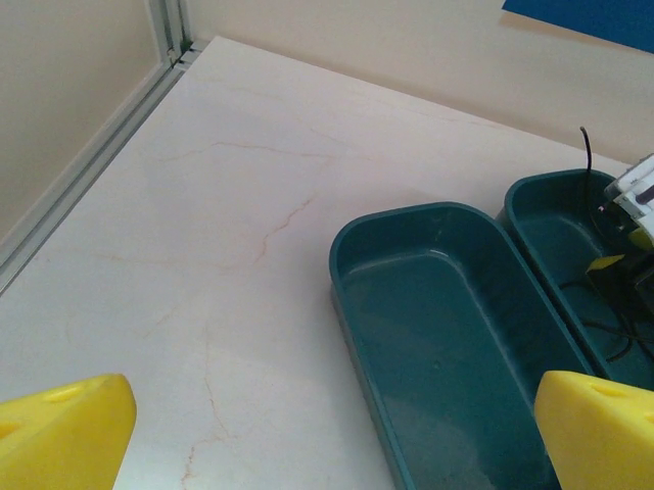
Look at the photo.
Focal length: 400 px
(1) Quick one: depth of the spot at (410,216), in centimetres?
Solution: 34.9
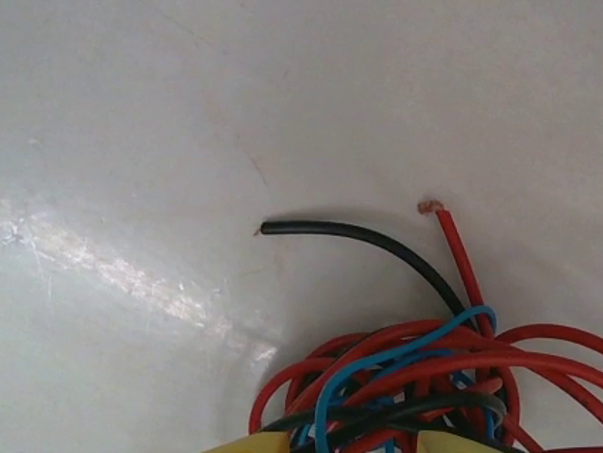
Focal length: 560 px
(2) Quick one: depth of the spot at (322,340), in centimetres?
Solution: 15.2
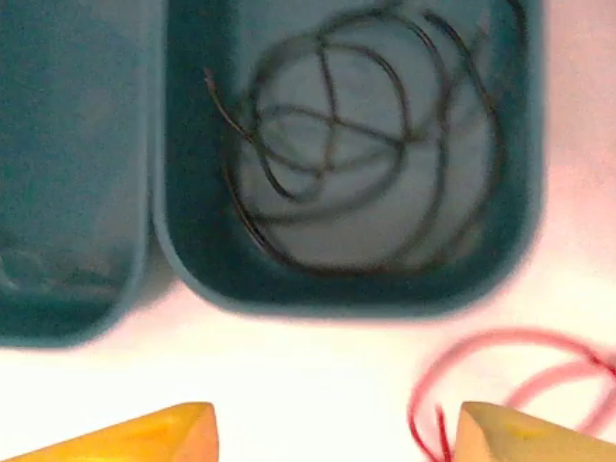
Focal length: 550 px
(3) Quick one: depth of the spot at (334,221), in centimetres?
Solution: 28.9
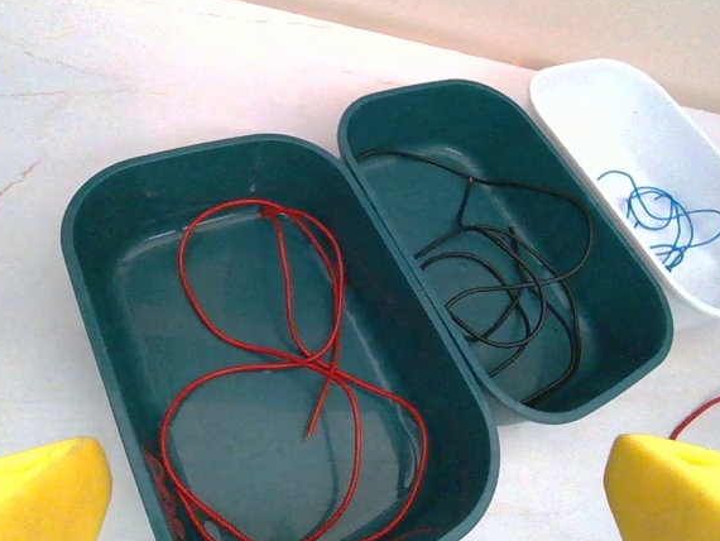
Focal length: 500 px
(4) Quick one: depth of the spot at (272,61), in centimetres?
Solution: 42.8
